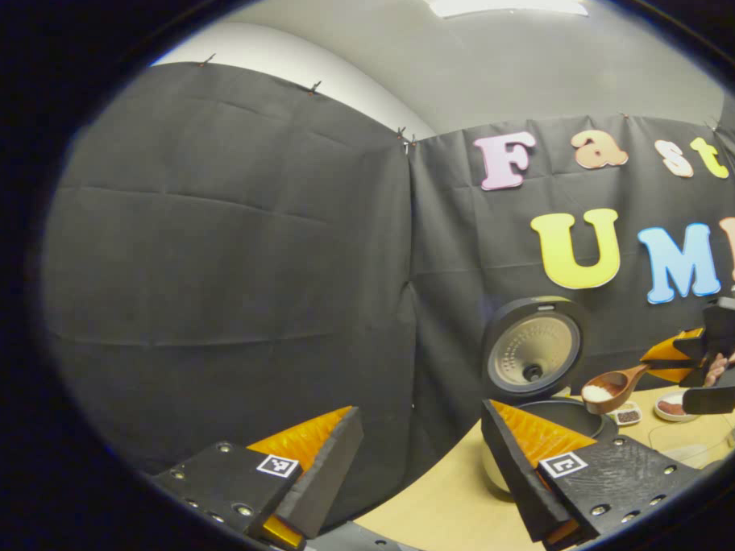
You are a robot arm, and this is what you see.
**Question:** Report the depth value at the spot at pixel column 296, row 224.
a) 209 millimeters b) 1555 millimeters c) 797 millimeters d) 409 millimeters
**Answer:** c

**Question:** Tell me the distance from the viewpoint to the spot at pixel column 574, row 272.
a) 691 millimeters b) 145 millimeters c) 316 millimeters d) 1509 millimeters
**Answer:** a

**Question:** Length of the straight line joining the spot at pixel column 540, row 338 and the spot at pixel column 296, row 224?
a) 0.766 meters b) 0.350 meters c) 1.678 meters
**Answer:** a

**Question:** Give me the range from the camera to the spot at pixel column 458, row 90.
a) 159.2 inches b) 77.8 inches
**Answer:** b

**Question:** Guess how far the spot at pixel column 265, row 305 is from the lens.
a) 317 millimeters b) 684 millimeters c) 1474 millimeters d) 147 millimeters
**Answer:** b

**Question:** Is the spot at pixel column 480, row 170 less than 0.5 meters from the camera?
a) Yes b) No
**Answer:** b

